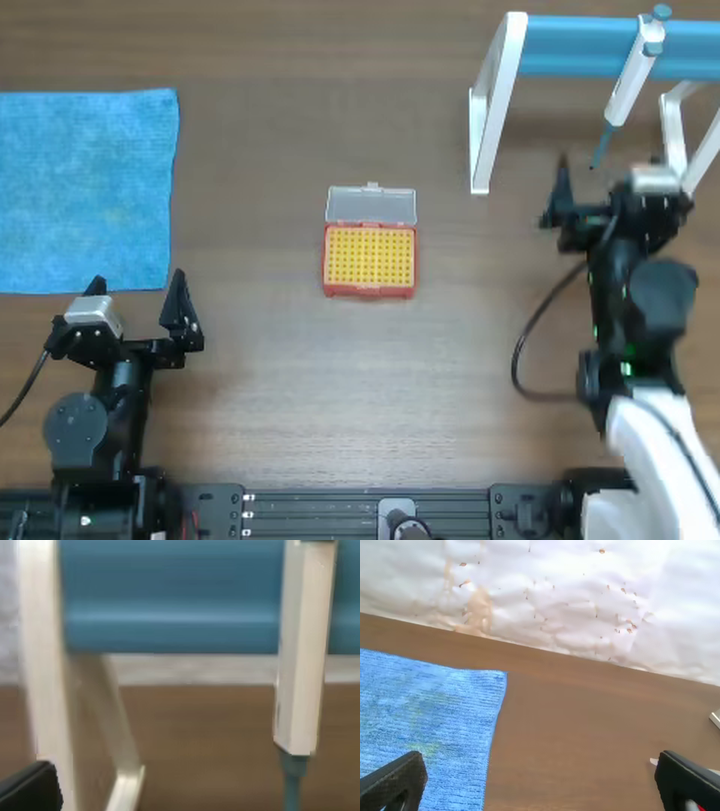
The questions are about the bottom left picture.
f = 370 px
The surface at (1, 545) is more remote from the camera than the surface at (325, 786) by 4.4 inches.
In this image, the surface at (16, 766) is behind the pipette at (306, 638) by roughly 10.8 inches.
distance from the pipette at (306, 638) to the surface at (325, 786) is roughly 10.3 inches
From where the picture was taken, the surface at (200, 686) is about 22.2 inches away.
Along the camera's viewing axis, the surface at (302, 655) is 7.1 inches out.
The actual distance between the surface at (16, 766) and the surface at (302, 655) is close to 15.0 inches.
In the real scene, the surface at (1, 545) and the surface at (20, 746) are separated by 9.8 inches, point to point.
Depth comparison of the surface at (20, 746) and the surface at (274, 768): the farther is the surface at (20, 746).
